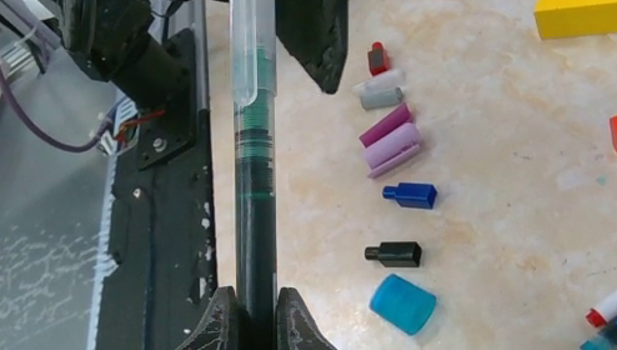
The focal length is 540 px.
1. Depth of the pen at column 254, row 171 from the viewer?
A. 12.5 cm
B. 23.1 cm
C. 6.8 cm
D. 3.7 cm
A.
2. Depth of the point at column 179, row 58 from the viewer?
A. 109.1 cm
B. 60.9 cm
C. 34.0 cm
B.
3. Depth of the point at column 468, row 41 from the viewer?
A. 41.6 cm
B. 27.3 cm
A.
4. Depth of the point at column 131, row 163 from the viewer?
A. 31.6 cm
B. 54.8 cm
B.
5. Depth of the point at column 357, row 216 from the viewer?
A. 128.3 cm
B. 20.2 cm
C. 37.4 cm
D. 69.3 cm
C.
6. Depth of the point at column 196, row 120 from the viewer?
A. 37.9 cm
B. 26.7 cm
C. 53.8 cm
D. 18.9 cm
C.
